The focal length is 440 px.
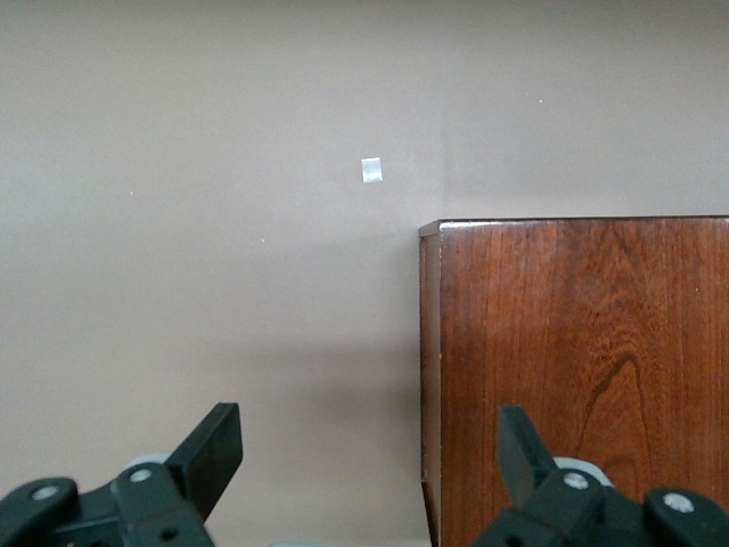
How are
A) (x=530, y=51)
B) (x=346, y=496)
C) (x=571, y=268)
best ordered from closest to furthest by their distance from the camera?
(x=571, y=268) < (x=530, y=51) < (x=346, y=496)

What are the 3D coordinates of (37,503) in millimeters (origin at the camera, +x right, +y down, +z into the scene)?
(-74, 50, 98)

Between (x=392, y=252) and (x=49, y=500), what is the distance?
1.612ft

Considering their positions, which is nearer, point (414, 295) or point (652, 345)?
point (652, 345)

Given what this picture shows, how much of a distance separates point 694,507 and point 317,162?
529 millimetres

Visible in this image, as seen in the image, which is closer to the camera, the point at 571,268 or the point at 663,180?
the point at 571,268

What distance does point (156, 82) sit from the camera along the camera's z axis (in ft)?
1.84

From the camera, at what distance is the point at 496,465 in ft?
1.23

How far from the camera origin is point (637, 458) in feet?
1.22

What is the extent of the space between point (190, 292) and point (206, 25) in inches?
13.41

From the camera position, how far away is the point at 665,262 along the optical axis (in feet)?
1.18

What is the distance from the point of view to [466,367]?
36.8 centimetres

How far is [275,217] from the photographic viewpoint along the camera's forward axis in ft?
1.87

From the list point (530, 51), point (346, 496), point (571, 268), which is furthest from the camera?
point (346, 496)

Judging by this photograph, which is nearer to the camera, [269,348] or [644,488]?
[644,488]

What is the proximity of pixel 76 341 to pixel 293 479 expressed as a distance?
347 millimetres

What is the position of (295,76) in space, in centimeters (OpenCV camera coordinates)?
(-9.2, -25.5, 55.7)

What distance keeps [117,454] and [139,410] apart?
7.0cm

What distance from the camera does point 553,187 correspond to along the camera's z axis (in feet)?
1.84

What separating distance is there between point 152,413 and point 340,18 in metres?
0.57

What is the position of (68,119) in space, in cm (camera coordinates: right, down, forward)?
(-38.8, -20.7, 56.7)

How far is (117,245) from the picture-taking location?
57.9cm

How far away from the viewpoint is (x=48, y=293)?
0.59 metres
